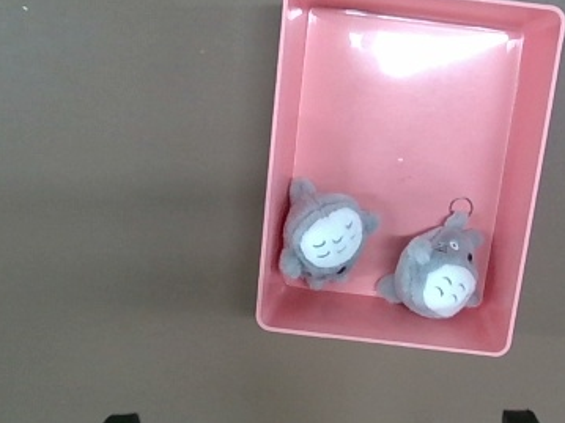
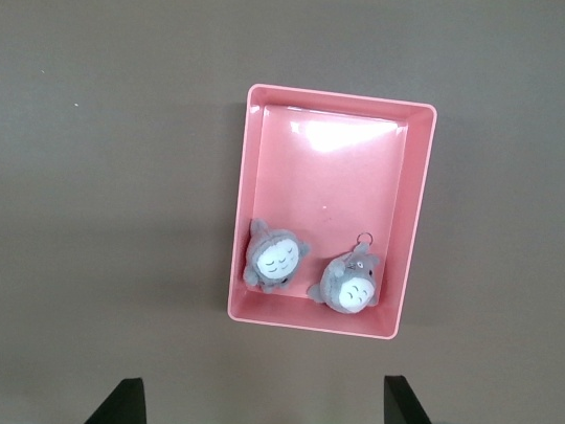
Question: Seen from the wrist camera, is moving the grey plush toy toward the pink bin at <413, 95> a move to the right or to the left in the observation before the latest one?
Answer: right

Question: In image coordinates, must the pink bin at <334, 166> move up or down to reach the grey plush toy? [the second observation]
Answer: down

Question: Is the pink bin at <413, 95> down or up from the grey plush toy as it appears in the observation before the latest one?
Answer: up

